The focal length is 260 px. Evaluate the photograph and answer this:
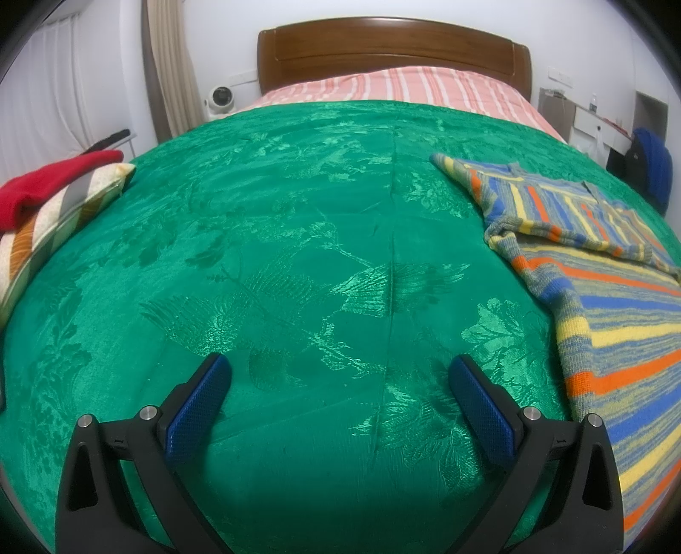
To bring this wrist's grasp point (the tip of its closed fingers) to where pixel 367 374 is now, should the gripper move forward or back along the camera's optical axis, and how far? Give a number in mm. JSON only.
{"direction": "back", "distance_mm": 37}

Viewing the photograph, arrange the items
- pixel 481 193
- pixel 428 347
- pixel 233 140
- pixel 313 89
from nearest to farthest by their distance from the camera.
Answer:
pixel 428 347, pixel 481 193, pixel 233 140, pixel 313 89

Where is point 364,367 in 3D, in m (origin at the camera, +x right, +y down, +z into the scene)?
(0.010, 0.032, 0.096)

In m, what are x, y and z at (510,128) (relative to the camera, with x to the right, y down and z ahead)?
(0.519, -0.459, 0.562)

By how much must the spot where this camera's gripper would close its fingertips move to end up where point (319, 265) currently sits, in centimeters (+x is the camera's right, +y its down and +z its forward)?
(-0.9, -4.3, 0.8)

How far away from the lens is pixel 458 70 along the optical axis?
988 mm

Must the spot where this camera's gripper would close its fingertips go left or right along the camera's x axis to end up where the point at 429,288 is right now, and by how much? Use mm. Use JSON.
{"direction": "right", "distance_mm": 45}

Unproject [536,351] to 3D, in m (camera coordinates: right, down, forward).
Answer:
(0.090, 0.031, 0.090)

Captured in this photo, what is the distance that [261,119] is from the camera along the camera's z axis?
1.786 ft

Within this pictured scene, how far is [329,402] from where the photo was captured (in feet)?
0.283

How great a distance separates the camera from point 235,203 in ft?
0.667

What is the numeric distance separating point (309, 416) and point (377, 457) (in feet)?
0.090

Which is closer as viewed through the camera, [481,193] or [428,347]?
[428,347]

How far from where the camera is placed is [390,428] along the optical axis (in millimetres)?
78

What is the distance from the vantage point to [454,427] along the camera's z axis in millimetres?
75

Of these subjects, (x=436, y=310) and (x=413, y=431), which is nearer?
(x=413, y=431)

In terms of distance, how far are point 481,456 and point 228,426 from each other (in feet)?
0.297

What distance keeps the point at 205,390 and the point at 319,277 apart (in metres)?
0.077

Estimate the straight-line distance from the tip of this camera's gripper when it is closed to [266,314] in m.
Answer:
0.040

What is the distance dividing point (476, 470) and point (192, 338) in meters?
0.129

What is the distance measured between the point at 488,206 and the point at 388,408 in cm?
16.4

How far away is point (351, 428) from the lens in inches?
3.12

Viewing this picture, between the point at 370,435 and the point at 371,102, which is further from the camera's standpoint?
the point at 371,102

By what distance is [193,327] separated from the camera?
4.42 inches

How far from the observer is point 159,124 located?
1412 mm

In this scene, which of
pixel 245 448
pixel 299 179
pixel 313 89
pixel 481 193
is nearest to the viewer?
pixel 245 448

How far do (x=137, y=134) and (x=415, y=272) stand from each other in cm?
219.8
